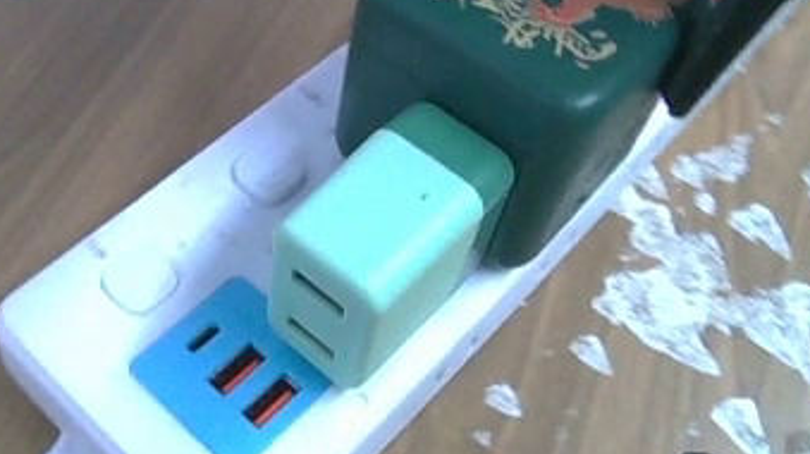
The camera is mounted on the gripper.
If x-coordinates increased from the right edge toward the left edge, would the dark green cube located at <524, 13> have a higher x-coordinate than the pale green plug?

no

With x counting up from the image's left edge, would assigning the dark green cube located at <524, 13>'s x to the power strip by mistake give an x that is too large or too small?

too large

Is a leftward sweep from the image centre the one that risks meeting the power strip?

yes

